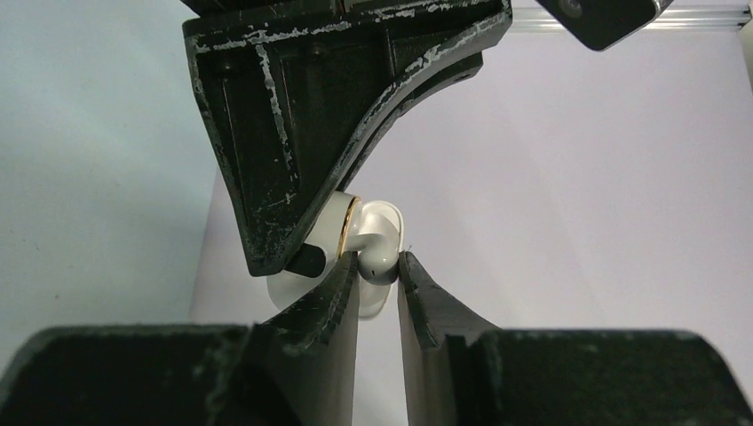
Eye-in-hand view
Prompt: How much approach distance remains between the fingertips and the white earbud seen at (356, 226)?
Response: Around 1 centimeter forward.

